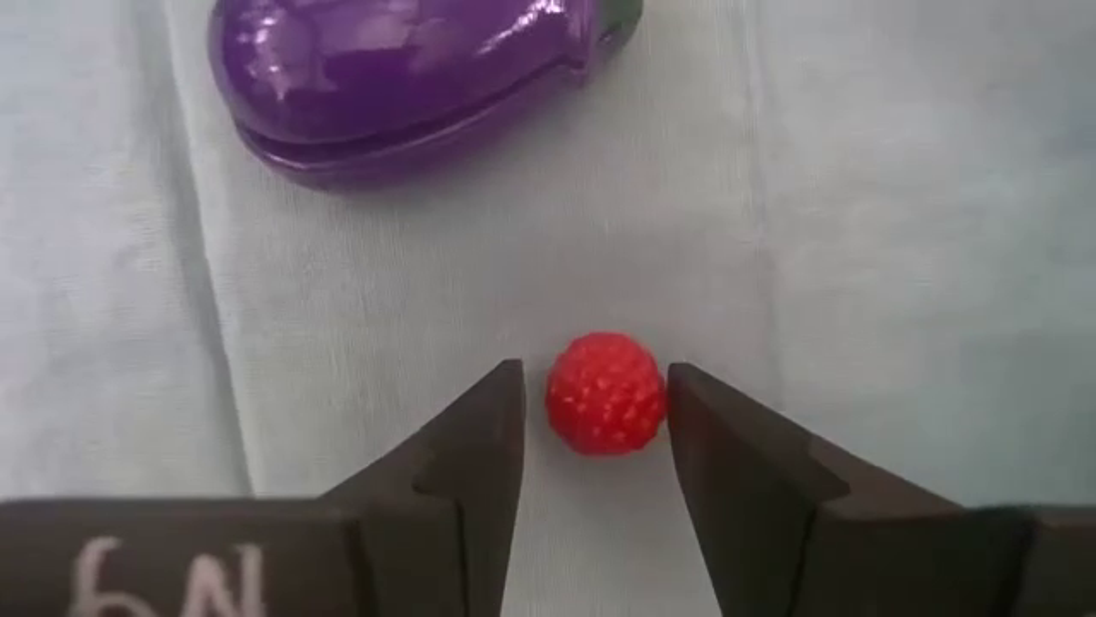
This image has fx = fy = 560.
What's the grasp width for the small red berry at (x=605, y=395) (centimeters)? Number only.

2.3

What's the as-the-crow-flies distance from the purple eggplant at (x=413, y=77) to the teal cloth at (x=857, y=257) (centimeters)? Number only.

9.5

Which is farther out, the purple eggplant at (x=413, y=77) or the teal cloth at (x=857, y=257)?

teal cloth

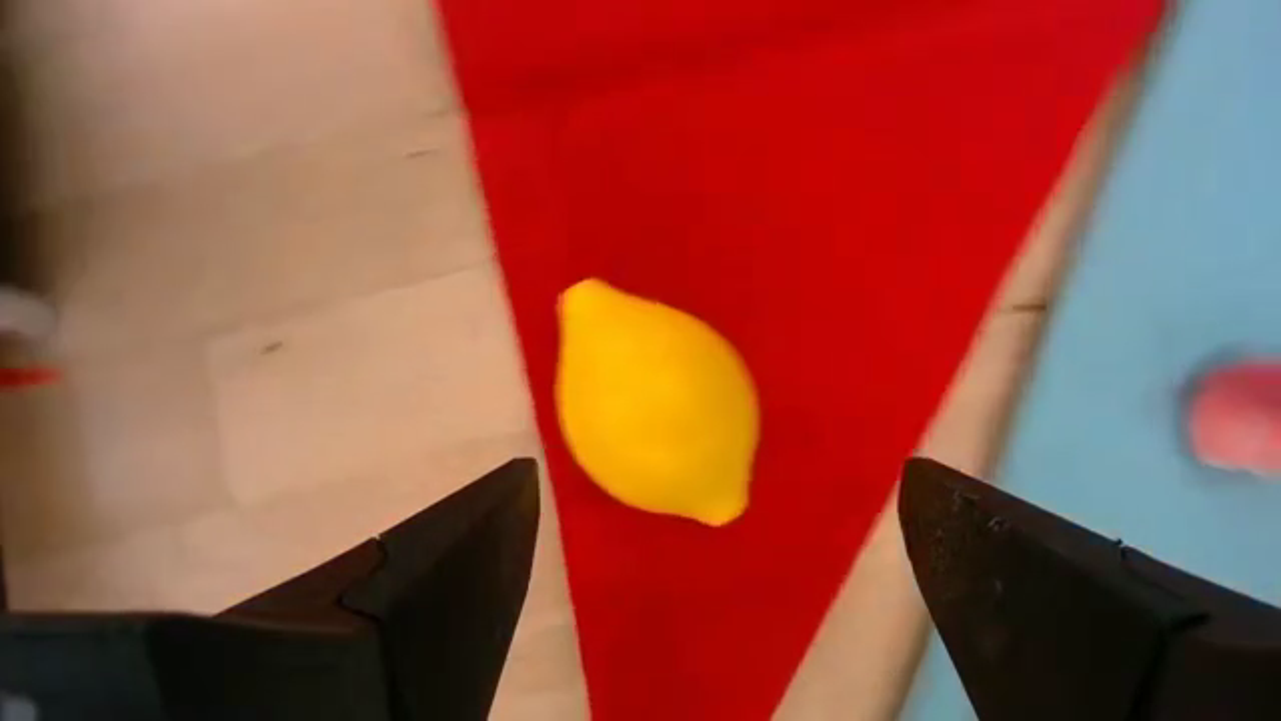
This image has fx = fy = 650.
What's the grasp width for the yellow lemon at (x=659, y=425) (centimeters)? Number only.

4.6

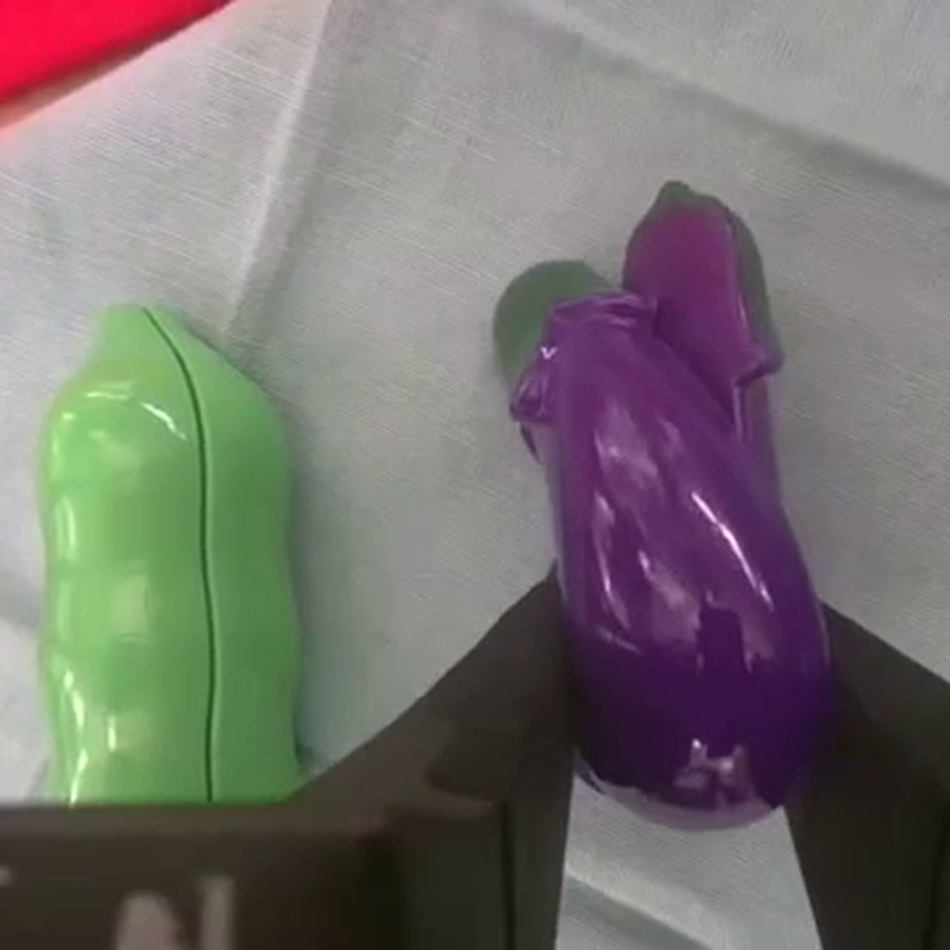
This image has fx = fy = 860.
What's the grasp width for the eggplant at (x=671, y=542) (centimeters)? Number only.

2.3

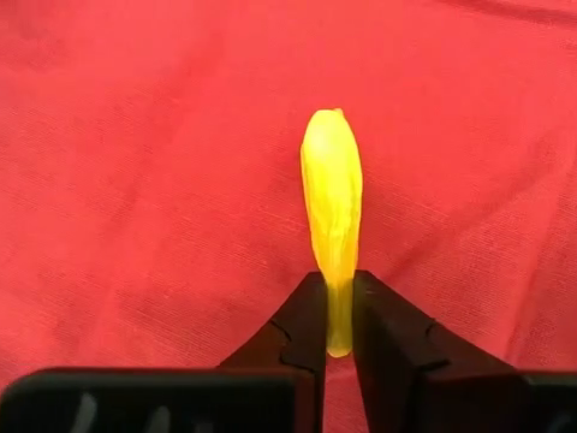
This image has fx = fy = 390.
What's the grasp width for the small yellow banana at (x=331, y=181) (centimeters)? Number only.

1.3

